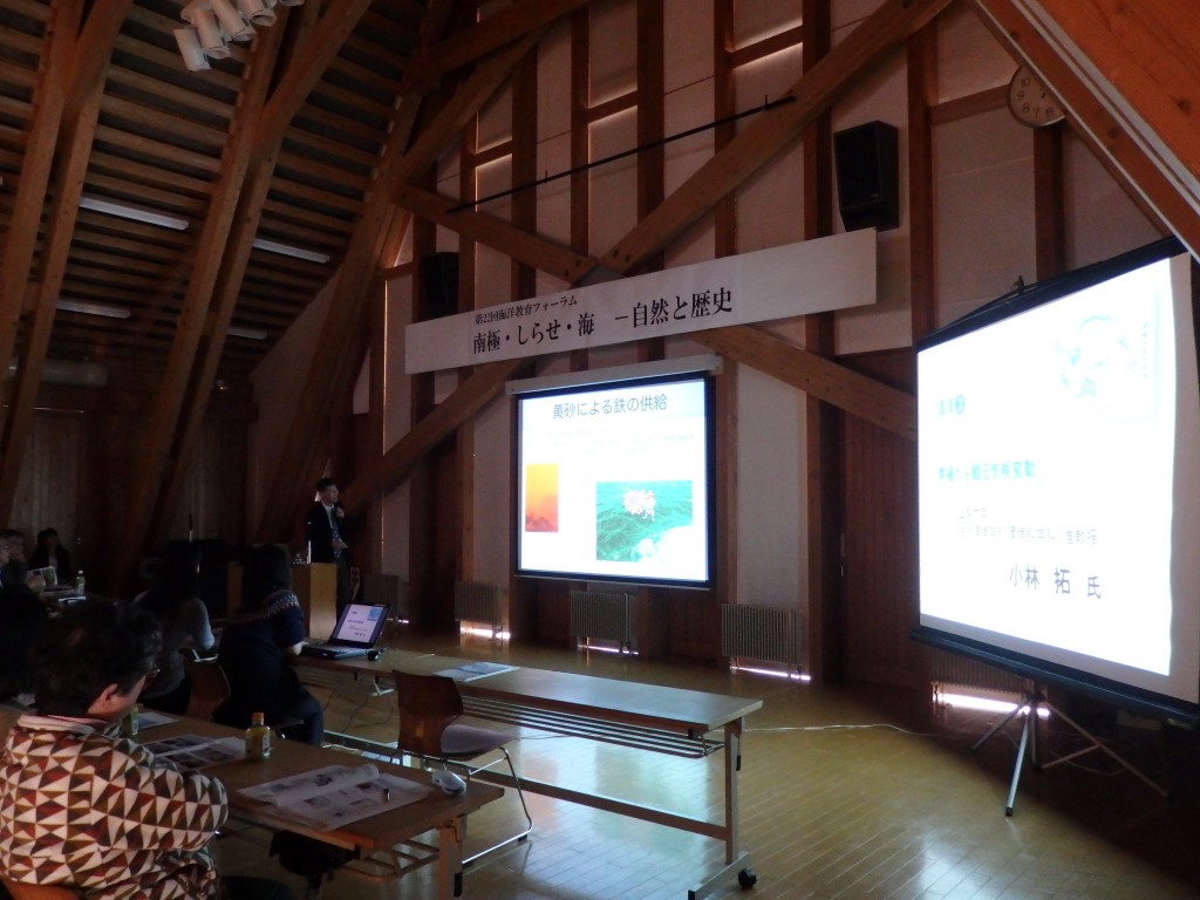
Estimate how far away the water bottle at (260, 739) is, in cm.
261.7
